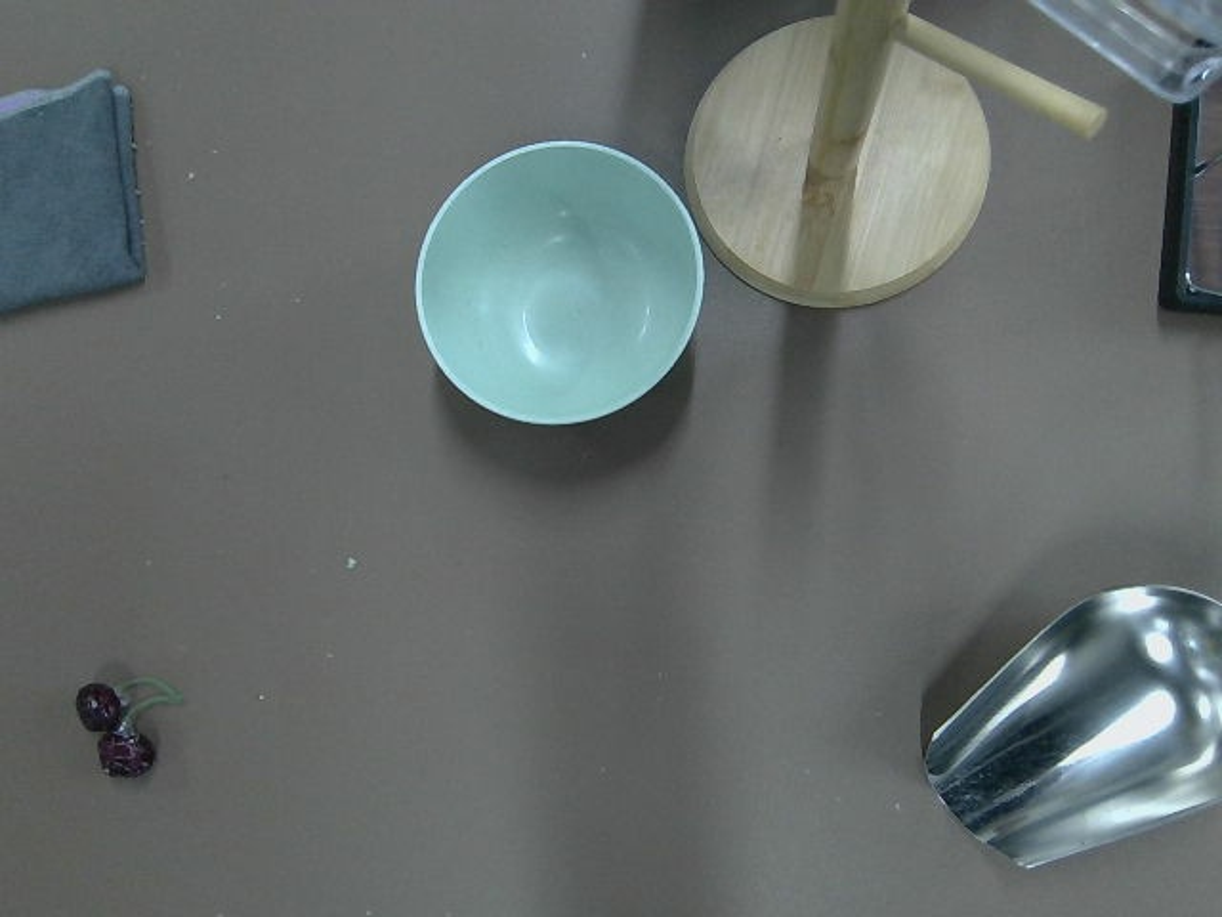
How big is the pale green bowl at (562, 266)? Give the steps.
Actual span ≈ 13.3 cm
Opposite edges: (417, 282), (701, 282)
Apparent span = 701 - 417 = 284 px
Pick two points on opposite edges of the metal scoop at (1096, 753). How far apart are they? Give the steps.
Actual span ≈ 9.6 cm
Opposite edges: (1051, 625), (1126, 835)
Apparent span = sqrt((1126 - 1051)^2 + (835 - 625)^2) = 223 px
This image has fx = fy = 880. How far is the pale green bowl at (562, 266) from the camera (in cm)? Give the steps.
Depth = focal length * actual span / apparent span = 880 * 13.3 / 284 = 41.2 cm
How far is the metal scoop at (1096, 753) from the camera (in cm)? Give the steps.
Depth = focal length * actual span / apparent span = 880 * 9.6 / 223 = 37.9 cm
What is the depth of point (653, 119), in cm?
46.8
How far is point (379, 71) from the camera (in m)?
0.491
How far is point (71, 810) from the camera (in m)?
0.468
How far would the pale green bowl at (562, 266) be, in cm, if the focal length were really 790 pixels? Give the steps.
Depth = focal length * actual span / apparent span = 790 * 13.3 / 284 = 37.0 cm
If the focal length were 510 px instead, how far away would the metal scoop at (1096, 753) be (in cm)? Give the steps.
Depth = focal length * actual span / apparent span = 510 * 9.6 / 223 = 22.0 cm
